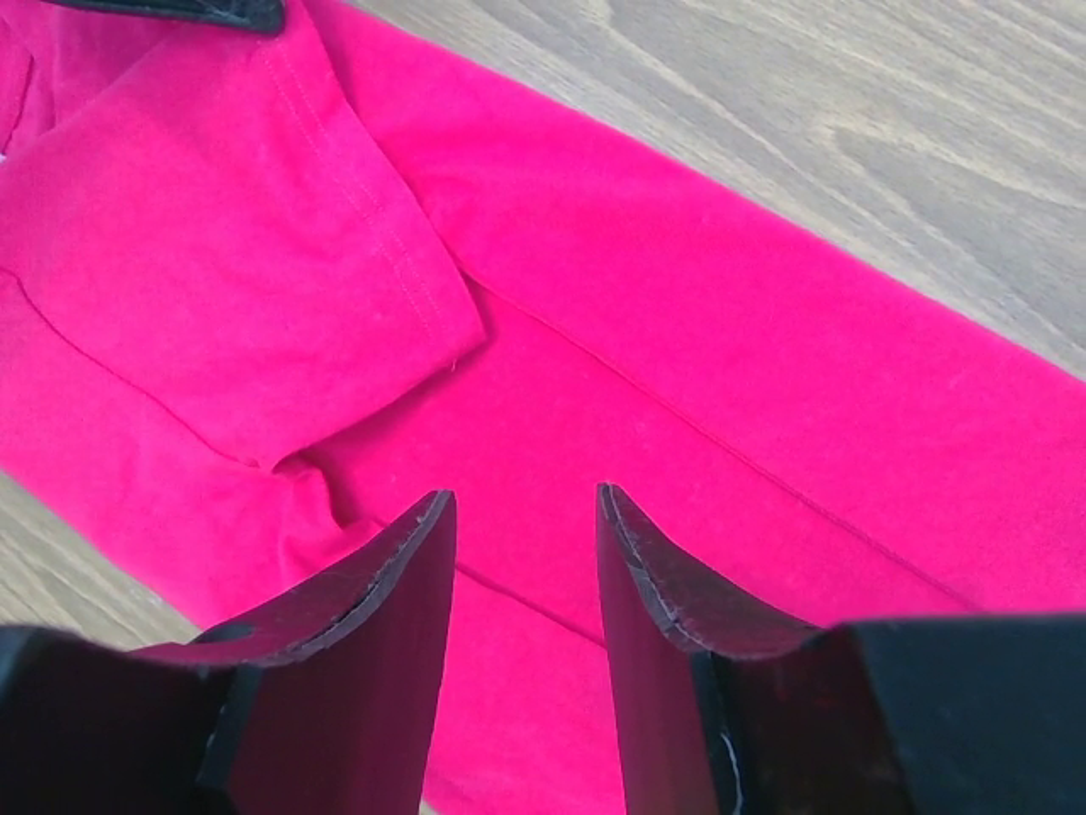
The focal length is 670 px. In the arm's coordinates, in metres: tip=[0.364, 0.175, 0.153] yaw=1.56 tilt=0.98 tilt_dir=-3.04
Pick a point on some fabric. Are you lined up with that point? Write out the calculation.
Fabric: at (330, 275)
Spot straight below the gripper: (582, 489)
Gap right in the image ≈ -0.101 m
Gap up in the image ≈ 0.087 m
Image right, in the arm's axes = (cos(yaw), sin(yaw)) = (cos(1.56), sin(1.56)) = (0.011, 1.000)
Image up, in the arm's axes = (-sin(yaw), cos(yaw)) = (-1.000, 0.011)
Move = gap right · image right + gap up · image up = -0.101 · (0.011, 1.000) + 0.087 · (-1.000, 0.011) = (-0.088, -0.100) m
Target = tip + move = (0.364, 0.175) + (-0.088, -0.100) = (0.276, 0.075) m
Distance to move = √((-0.088)² + (-0.100)²) = 0.133 m
Lined up (within 0.02 m)? 0.133 ≥ 0.02, so no
